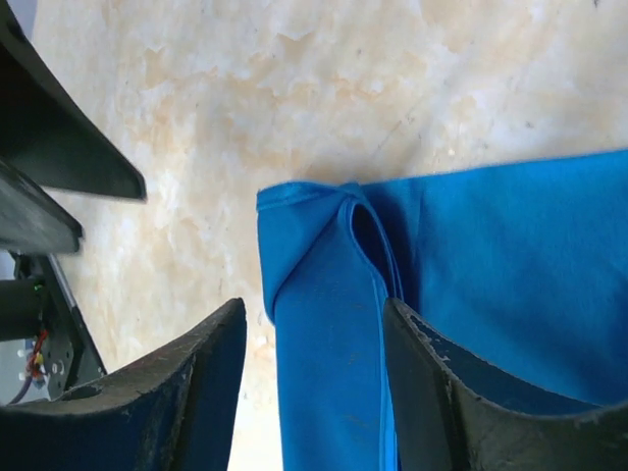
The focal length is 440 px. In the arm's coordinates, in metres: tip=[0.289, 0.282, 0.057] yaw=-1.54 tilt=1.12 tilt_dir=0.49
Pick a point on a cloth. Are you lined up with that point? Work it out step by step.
Cloth: at (573, 262)
Spot straight below the gripper: (371, 304)
Error right in the image ≈ 0.071 m
Error up in the image ≈ 0.015 m
Image right, in the arm's axes = (cos(yaw), sin(yaw)) = (cos(-1.54), sin(-1.54)) = (0.031, -1.000)
Image up, in the arm's axes = (-sin(yaw), cos(yaw)) = (1.000, 0.031)
Move = error right × image right + error up × image up = 0.071 × (0.031, -1.000) + 0.015 × (1.000, 0.031) = (0.017, -0.071) m
Goal = tip + move = (0.289, 0.282) + (0.017, -0.071) = (0.306, 0.211) m
Distance to move = √(0.017² + (-0.071)²) = 0.073 m
Lined up (within 0.02 m)? 0.073 ≥ 0.02, so no
